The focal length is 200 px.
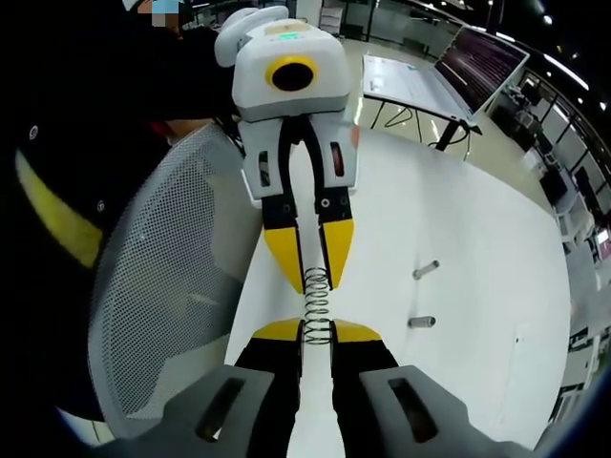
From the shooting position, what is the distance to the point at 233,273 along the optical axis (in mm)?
304

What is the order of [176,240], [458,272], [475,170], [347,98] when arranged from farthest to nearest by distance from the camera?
[475,170] > [458,272] > [176,240] > [347,98]

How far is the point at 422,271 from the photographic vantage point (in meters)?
0.271

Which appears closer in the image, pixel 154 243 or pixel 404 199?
pixel 154 243

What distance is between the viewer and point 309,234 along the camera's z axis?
0.321m

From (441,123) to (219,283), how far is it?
2.874 meters

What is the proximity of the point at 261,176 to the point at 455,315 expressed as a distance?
0.359m

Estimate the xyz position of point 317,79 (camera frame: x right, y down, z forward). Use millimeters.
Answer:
(3, -90, 93)

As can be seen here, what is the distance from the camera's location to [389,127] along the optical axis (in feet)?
5.405

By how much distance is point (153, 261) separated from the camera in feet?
0.582

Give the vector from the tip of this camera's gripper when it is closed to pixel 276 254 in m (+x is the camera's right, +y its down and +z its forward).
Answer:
(-0.028, -0.048, 0.007)

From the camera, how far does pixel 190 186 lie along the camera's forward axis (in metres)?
0.214

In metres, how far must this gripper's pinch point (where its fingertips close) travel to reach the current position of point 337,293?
0.159

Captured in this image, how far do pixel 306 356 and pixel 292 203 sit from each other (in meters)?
0.214

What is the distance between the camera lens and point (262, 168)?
13.3cm

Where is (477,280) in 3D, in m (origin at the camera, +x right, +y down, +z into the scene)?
(0.323, 0.092, 0.291)

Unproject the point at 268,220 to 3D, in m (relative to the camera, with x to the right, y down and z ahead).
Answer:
(-0.030, -0.008, 0.132)

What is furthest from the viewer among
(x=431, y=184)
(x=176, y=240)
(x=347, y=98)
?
(x=431, y=184)

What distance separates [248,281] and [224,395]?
250mm

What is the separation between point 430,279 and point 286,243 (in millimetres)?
276

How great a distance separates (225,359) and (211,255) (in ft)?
0.504

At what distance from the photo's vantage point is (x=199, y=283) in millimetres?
241

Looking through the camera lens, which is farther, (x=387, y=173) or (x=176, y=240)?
(x=387, y=173)

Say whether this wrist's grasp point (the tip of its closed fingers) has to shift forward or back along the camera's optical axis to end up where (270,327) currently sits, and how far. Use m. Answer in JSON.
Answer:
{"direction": "back", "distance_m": 0.030}

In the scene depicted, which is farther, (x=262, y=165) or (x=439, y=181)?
(x=439, y=181)

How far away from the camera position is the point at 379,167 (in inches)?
15.60

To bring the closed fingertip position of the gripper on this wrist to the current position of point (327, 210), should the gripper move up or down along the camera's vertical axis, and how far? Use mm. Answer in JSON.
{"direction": "up", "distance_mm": 77}
